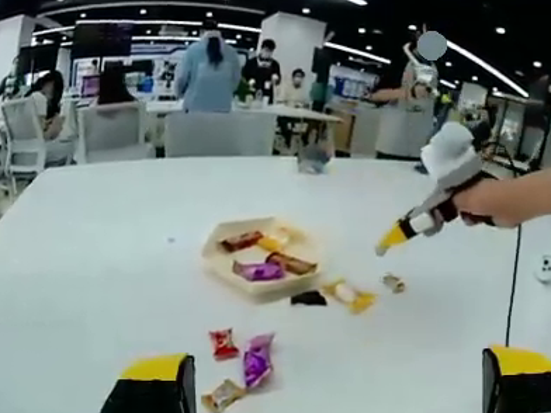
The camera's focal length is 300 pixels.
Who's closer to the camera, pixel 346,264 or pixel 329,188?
Pixel 346,264, by the look of it.
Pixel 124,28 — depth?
215.2 cm or so.
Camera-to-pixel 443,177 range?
Pixel 443,177 sits about 32.7 cm away.
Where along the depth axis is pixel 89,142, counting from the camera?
Close to 159.4 cm.
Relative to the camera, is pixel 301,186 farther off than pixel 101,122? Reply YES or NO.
NO
